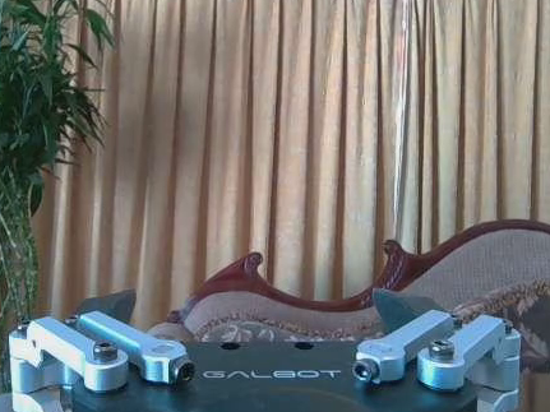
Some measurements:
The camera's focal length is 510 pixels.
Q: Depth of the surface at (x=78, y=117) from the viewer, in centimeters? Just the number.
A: 222.4
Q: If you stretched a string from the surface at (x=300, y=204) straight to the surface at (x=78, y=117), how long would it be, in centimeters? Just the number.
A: 117.8
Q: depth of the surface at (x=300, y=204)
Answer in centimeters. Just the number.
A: 263.6
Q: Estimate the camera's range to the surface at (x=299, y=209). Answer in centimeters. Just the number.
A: 263.4
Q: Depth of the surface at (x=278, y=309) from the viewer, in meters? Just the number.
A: 2.041
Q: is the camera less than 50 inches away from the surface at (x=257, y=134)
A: nope
